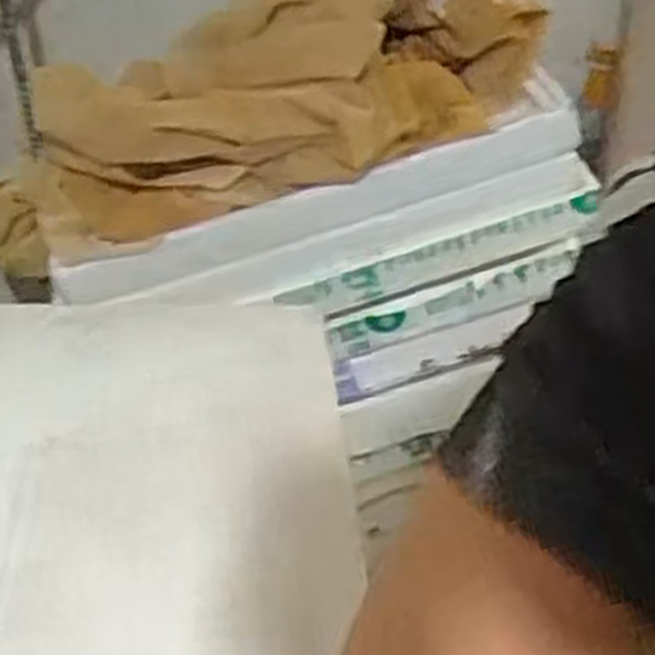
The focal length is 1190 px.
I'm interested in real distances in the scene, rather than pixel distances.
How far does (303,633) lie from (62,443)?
206 millimetres

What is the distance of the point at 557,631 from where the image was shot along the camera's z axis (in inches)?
12.45

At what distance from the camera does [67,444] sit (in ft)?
2.325

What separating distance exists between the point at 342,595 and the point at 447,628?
298mm

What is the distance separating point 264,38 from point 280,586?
73.8 centimetres

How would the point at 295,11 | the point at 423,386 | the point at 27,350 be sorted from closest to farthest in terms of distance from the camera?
the point at 27,350, the point at 295,11, the point at 423,386

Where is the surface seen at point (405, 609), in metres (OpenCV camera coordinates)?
(0.020, 0.073, 0.318)

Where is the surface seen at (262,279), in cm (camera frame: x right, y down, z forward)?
(-7.1, -5.3, 129.9)

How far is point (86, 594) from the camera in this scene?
0.601m

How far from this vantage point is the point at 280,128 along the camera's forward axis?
122.6 cm

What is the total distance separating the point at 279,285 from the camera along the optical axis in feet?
4.298

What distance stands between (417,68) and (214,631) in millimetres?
841

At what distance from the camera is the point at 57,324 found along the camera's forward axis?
81.1cm

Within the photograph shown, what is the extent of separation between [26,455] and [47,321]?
0.149m

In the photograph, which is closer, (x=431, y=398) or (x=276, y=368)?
(x=276, y=368)

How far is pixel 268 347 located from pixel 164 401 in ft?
0.299

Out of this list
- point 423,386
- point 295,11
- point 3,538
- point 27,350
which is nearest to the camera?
point 3,538

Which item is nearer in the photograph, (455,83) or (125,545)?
(125,545)

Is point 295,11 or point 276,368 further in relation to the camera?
point 295,11

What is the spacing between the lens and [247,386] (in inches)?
30.88

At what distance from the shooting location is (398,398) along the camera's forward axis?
1.384 meters

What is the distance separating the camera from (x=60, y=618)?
58.5cm

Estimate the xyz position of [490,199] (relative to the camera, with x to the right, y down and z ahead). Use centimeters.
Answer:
(17.8, -14.0, 129.5)
